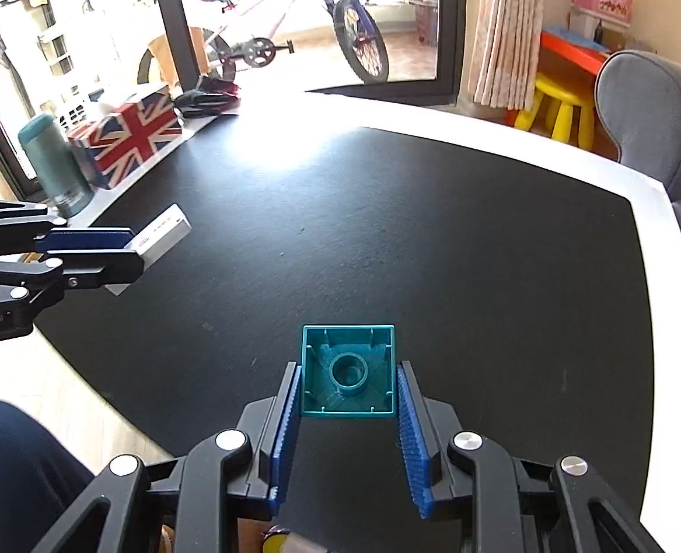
1. Check whether point (158, 183) lies at a greater depth than point (514, 54).
no
2. Measure the straight-line distance from point (500, 370) to the hollow teal plastic block at pixel (347, 370). (in inches) Digits only. Answer "missing" if you can't see it.
6.4
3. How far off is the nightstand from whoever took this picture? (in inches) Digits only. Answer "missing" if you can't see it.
missing
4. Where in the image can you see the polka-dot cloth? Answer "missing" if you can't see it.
missing
5. Is point (400, 18) further back in the scene than point (423, 157)?
yes
